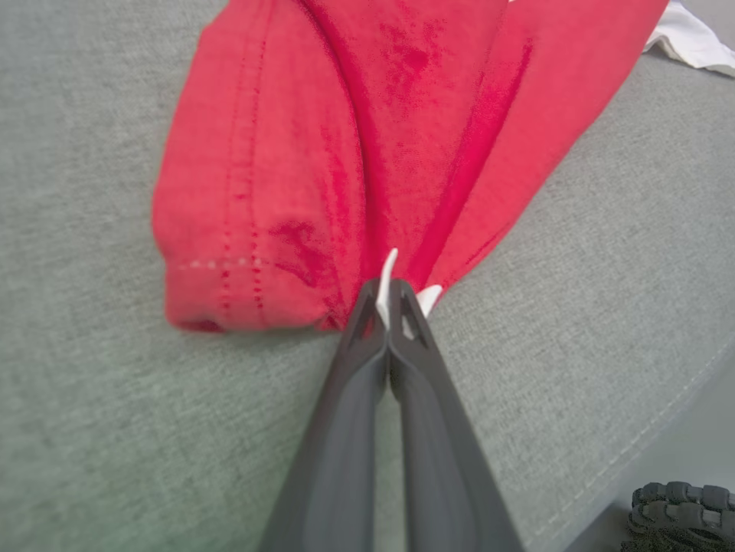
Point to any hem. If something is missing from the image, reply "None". (213,297)
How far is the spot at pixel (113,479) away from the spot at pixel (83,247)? about 0.054 metres
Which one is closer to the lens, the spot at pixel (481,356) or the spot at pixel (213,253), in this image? the spot at pixel (213,253)
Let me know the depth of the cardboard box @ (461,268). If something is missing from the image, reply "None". None
